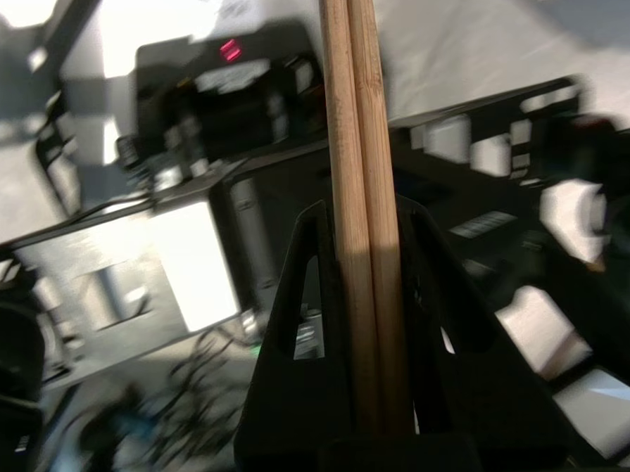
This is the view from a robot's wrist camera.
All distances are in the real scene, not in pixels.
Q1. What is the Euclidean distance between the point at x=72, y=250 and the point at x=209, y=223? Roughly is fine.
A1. about 116mm

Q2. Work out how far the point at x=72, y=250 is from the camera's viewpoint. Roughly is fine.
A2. about 389mm

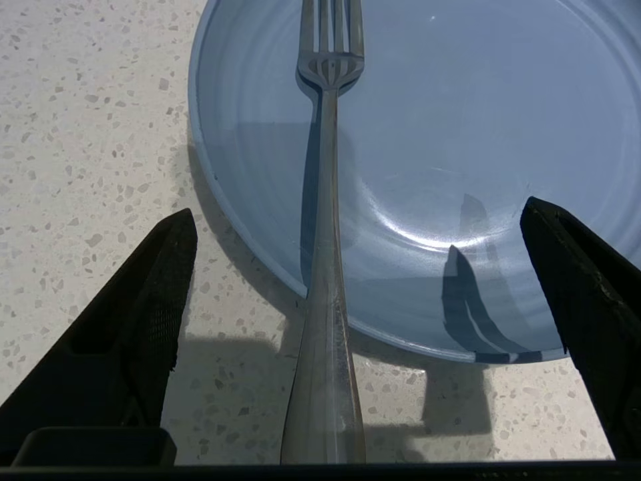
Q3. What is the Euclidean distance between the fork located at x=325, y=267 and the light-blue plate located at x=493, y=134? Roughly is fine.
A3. about 95mm

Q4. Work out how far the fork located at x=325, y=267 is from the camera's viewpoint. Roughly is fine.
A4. about 127mm

